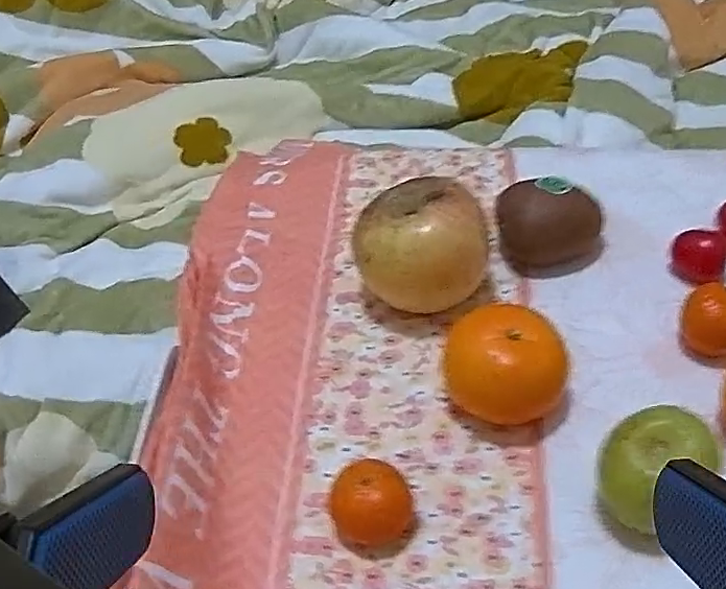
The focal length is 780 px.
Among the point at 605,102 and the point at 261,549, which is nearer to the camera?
the point at 261,549

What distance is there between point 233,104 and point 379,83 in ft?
0.61

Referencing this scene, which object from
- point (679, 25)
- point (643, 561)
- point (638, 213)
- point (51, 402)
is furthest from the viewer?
point (679, 25)

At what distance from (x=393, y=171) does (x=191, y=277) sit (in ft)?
0.53

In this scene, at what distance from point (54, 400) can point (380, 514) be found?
45.8cm

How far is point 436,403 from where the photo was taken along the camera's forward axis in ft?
1.22

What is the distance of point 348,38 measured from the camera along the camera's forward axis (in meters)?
1.02

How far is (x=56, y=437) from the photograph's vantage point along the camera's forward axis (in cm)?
65.1

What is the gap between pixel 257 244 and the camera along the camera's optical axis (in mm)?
456

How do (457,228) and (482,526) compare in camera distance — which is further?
(457,228)

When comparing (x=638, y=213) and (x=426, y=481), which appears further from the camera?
(x=638, y=213)

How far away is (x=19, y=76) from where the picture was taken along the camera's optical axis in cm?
97.4

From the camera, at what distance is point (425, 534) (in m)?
0.32

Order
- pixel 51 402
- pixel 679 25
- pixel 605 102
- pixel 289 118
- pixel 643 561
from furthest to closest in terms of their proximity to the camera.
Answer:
pixel 679 25 → pixel 289 118 → pixel 605 102 → pixel 51 402 → pixel 643 561

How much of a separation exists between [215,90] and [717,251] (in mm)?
654

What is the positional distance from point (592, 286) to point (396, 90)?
0.57m

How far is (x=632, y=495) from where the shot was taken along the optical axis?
0.943 ft

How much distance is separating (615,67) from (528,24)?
21.2 centimetres

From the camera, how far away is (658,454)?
28.6 centimetres

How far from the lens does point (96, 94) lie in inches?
37.45

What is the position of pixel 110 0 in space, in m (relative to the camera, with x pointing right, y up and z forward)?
(-0.374, 0.428, 1.046)

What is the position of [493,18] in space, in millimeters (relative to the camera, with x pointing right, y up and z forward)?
(184, 395, 1059)

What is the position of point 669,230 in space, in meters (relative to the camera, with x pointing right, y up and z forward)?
(0.185, 0.039, 0.447)
